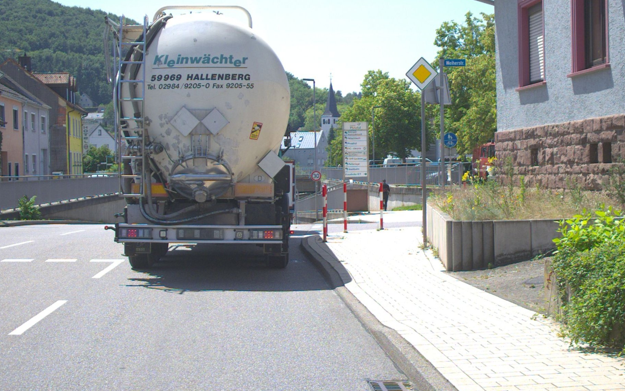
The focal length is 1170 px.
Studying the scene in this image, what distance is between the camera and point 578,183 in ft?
55.4

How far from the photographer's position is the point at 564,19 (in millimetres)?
20267

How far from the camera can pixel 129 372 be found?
9216 mm

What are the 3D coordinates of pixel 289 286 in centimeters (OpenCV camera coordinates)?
(-31, 123, 1602)

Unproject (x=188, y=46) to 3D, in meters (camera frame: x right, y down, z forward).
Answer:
(-1.69, -2.01, 15.96)

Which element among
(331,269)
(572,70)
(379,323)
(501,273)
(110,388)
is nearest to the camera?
(110,388)

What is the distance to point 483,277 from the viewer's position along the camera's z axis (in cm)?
1513

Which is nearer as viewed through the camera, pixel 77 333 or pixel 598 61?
pixel 77 333

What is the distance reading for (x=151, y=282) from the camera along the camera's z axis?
16425 mm

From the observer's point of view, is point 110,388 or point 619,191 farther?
point 619,191

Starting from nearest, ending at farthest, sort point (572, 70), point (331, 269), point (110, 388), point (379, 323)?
point (110, 388), point (379, 323), point (331, 269), point (572, 70)

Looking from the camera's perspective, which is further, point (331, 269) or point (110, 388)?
point (331, 269)

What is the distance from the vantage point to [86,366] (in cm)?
935

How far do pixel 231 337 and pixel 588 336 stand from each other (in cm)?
368

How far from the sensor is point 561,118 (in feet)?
67.9

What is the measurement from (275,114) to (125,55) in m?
2.18

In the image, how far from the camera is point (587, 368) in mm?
8234

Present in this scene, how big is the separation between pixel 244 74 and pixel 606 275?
7933mm

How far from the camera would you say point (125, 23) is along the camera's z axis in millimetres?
16122

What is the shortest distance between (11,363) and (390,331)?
3.40 meters

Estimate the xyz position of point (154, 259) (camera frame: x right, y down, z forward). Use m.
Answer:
(-2.43, 0.97, 18.07)

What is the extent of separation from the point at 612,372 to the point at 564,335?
1.57 meters

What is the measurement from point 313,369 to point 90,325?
11.2 ft
